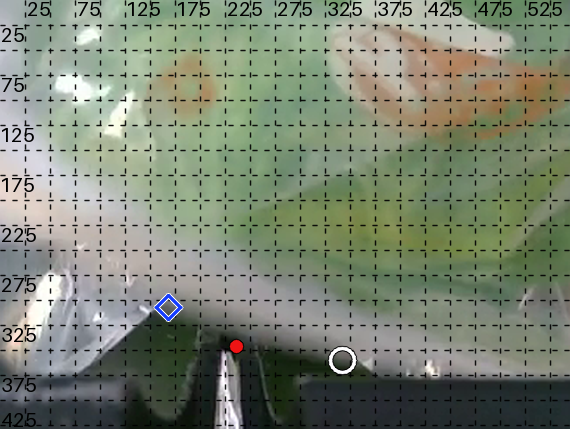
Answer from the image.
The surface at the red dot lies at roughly 0.095 m from the camera.
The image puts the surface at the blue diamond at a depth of 0.107 m.
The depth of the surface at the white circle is 0.089 m.
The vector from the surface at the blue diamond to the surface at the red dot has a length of 0.017 m.
